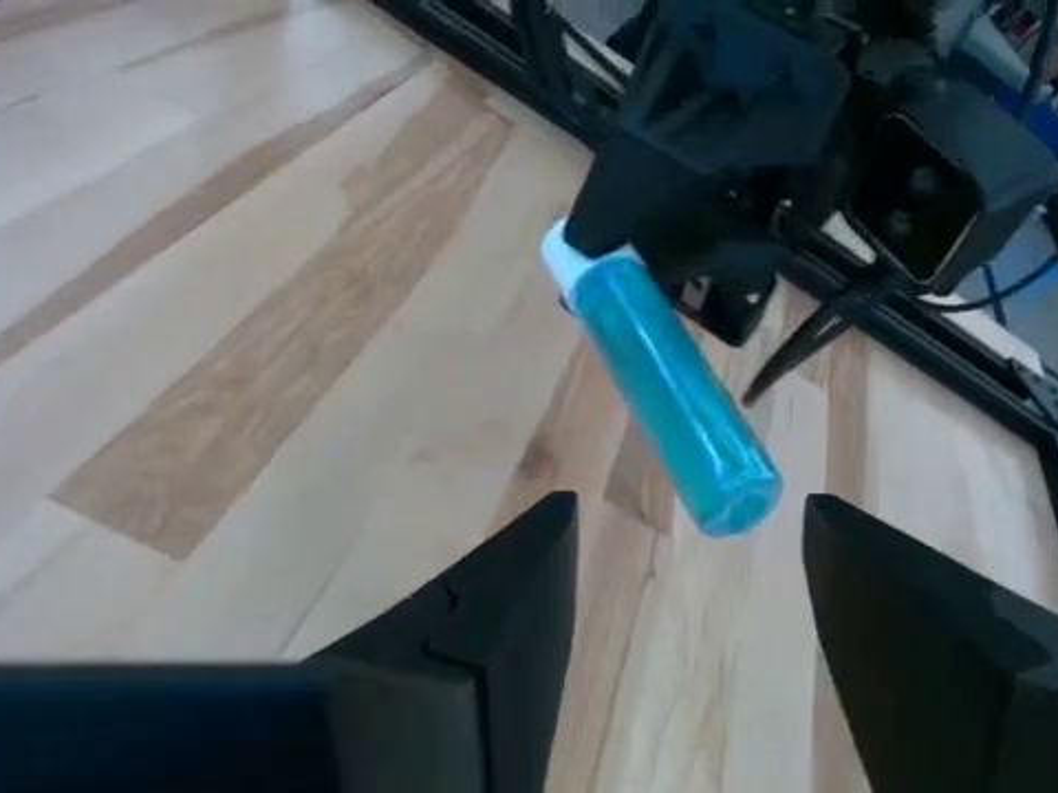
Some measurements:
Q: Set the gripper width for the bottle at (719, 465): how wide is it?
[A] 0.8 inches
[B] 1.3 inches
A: [A] 0.8 inches
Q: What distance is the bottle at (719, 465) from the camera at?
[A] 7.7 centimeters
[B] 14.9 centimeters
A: [B] 14.9 centimeters
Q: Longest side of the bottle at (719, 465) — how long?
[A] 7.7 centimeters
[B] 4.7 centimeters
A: [A] 7.7 centimeters
